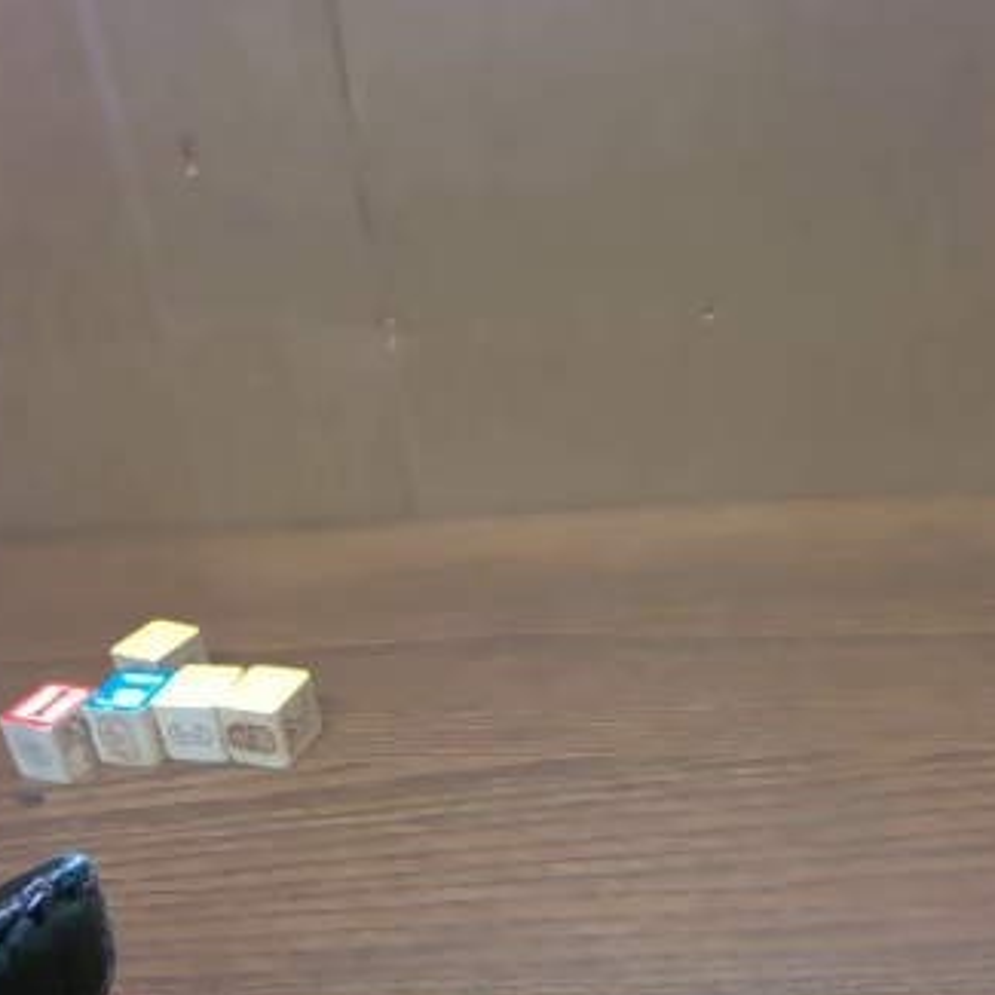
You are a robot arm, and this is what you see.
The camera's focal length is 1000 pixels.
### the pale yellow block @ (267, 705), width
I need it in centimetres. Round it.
4 cm.

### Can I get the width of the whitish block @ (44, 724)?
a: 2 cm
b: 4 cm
b

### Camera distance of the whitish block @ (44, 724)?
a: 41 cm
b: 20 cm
a

